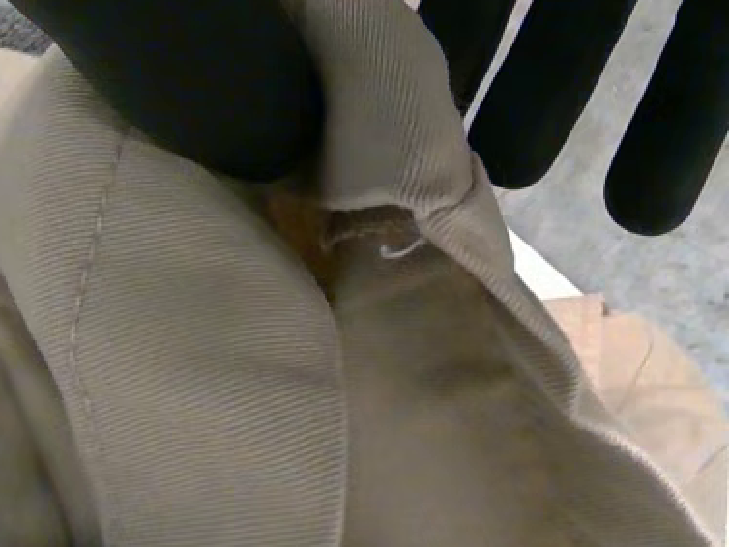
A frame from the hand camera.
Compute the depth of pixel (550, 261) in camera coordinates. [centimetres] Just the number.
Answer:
65.6
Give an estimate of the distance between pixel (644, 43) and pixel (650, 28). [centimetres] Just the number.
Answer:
1.3
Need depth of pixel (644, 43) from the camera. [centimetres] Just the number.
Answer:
59.5
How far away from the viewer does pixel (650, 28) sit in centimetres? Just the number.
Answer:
59.2
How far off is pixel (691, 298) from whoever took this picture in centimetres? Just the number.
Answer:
59.6
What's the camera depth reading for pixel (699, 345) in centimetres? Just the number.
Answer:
59.5
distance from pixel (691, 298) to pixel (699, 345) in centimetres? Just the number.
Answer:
3.7
